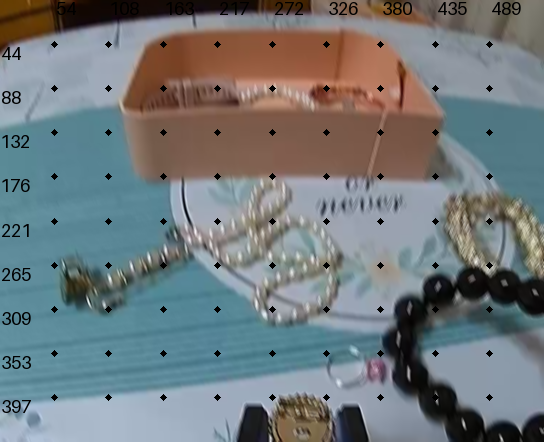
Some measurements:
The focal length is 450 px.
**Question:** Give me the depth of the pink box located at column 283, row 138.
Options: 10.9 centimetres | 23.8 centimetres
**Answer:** 23.8 centimetres

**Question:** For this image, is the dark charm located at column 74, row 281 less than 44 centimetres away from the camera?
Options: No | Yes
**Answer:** Yes

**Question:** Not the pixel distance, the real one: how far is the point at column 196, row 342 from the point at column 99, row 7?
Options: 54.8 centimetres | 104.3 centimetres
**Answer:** 104.3 centimetres

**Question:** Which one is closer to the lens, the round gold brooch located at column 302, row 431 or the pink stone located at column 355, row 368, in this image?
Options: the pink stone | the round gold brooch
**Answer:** the round gold brooch

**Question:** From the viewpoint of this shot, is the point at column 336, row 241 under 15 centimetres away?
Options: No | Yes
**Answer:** No

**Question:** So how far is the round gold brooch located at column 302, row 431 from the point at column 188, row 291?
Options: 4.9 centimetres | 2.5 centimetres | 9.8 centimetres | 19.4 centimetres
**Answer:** 9.8 centimetres

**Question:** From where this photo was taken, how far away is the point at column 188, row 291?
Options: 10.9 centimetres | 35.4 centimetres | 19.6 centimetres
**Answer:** 19.6 centimetres

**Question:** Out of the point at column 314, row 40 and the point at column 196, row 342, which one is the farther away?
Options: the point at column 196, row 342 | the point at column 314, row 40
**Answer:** the point at column 314, row 40

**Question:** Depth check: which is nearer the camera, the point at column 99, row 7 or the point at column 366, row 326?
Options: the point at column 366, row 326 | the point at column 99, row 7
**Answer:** the point at column 366, row 326

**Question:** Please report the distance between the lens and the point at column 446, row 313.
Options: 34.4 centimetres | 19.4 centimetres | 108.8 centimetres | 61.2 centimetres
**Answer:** 19.4 centimetres

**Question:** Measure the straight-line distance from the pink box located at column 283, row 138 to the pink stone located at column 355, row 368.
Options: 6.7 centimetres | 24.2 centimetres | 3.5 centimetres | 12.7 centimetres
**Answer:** 12.7 centimetres

